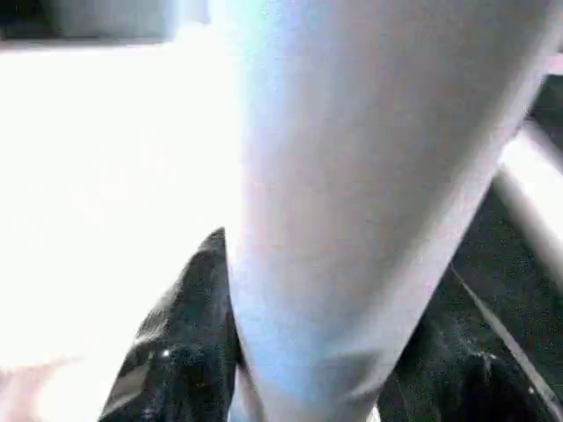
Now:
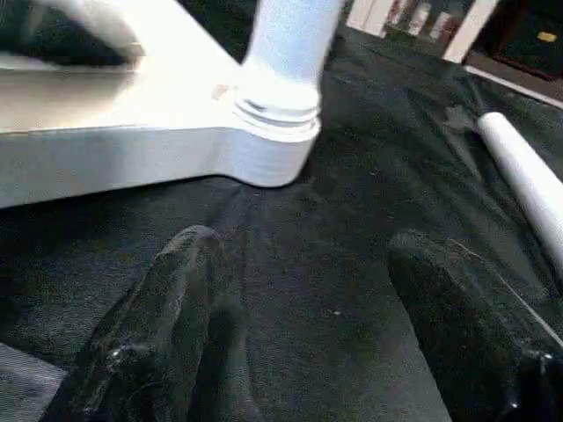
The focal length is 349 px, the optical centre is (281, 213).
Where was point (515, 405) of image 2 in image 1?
on the gripper
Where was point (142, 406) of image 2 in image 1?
on the gripper
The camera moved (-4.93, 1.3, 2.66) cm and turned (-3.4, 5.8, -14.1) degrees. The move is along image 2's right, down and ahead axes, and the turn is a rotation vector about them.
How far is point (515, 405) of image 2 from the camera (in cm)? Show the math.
Same point in image 1: it moves with the camera, so can't triangulate
Depth by eye: about 5.5 cm
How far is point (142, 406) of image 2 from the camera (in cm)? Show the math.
Same point in image 1: it moves with the camera, so can't triangulate
Depth by eye: about 5.5 cm
